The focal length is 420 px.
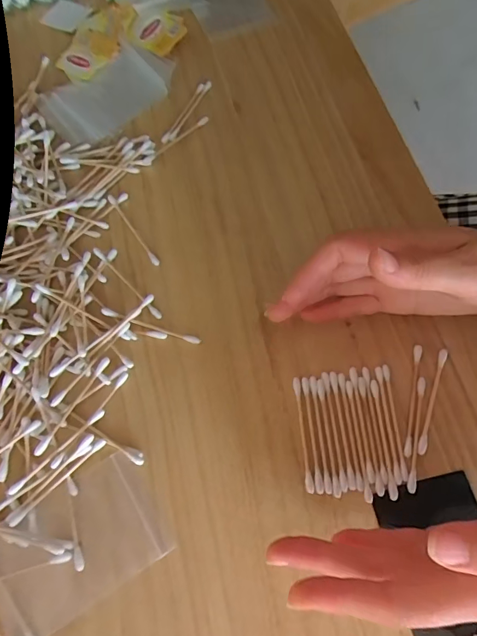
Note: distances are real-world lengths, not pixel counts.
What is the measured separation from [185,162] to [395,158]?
176mm

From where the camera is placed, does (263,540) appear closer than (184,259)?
Yes

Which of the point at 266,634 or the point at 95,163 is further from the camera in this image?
the point at 95,163

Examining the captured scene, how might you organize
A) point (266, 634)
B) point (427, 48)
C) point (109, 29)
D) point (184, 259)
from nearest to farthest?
1. point (266, 634)
2. point (184, 259)
3. point (109, 29)
4. point (427, 48)

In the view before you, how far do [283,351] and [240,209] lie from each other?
122mm

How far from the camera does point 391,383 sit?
0.27 metres

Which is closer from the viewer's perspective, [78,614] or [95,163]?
[78,614]

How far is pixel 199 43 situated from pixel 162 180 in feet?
0.54

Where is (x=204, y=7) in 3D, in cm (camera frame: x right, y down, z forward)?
(-3.4, -31.0, 41.8)

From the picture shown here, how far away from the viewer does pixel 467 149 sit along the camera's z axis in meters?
1.30

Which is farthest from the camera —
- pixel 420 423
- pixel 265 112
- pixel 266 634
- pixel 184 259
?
pixel 265 112

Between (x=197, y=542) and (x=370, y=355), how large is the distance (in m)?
0.16

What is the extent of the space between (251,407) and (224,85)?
296mm

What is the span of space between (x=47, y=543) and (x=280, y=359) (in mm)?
180

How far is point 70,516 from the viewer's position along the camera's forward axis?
25.3 cm

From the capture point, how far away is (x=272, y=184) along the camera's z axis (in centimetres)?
33.9

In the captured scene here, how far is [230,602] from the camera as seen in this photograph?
237 mm

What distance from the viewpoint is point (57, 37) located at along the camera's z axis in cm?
42.5

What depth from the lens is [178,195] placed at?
1.121 ft

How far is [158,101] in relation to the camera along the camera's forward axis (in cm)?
37.1

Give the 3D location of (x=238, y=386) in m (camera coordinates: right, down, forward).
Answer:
(0.000, 0.046, 0.281)

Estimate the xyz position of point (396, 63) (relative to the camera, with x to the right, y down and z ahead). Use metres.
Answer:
(0.414, -0.665, 1.092)

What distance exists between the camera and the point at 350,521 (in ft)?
0.81
